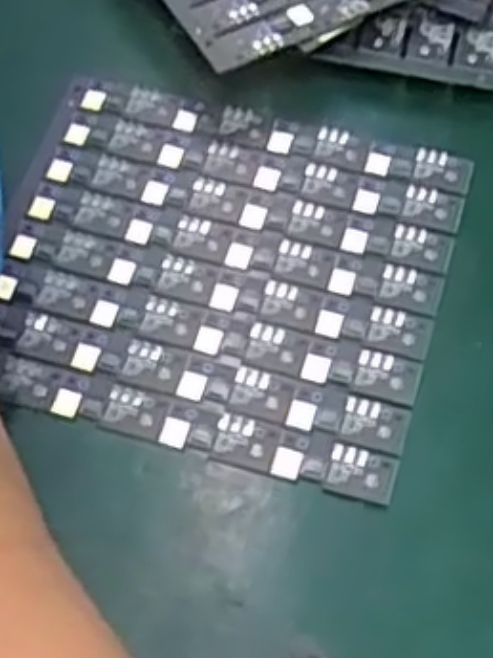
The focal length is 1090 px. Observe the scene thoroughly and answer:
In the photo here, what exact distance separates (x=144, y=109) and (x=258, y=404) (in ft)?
0.296

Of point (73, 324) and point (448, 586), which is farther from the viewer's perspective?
point (73, 324)

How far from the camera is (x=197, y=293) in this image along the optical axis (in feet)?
0.833

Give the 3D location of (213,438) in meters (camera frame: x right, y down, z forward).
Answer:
(-0.007, 0.024, 0.234)

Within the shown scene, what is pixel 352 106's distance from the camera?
28.3 centimetres

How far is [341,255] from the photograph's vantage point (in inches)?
10.20

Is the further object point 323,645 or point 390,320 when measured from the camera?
point 390,320

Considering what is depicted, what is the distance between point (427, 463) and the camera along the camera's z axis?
0.763 feet

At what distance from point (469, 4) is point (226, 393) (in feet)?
0.418

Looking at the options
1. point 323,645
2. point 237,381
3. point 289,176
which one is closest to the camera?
point 323,645

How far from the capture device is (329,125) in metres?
0.278

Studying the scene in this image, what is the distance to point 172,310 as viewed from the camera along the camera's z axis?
25.1cm

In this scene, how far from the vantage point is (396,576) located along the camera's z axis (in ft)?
0.725

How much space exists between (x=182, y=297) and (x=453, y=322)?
0.063 meters

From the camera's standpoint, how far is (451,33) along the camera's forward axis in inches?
11.32

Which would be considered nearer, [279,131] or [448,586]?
[448,586]

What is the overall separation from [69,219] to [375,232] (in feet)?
0.243

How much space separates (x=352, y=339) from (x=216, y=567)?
0.202 ft

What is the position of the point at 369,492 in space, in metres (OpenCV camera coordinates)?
(0.026, 0.035, 0.228)

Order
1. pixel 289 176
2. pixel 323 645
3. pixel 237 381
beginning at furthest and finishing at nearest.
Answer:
1. pixel 289 176
2. pixel 237 381
3. pixel 323 645

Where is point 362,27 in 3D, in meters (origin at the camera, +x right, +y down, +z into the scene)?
(0.029, -0.077, 0.282)

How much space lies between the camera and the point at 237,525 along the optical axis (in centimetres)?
22.6

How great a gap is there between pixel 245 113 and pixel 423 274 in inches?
2.52
